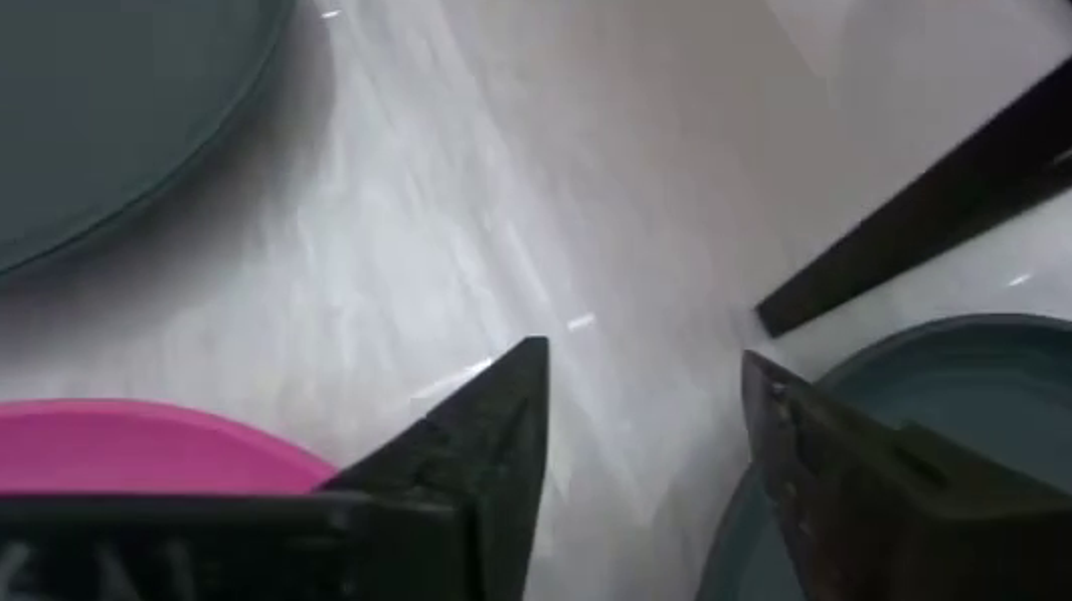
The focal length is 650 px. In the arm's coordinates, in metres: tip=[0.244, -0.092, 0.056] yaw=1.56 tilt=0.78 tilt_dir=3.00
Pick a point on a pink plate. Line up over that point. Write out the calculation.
Pink plate: at (69, 445)
Going straight down, the gripper lands at: (589, 413)
Error right in the picture ≈ -0.106 m
Error up in the picture ≈ -0.012 m
Picture right, in the arm's axes = (cos(yaw), sin(yaw)) = (cos(1.56), sin(1.56)) = (0.011, 1.000)
Picture up, in the arm's axes = (-sin(yaw), cos(yaw)) = (-1.000, 0.011)
Move = error right · picture right + error up · picture up = -0.106 · (0.011, 1.000) + (-0.012) · (-1.000, 0.011) = (0.011, -0.106) m
Goal = tip + move = (0.244, -0.092) + (0.011, -0.106) = (0.255, -0.198) m
Length of the move = √(0.011² + (-0.106)²) = 0.107 m
Lined up to begin with (within 0.02 m)? 0.107 ≥ 0.02, so no
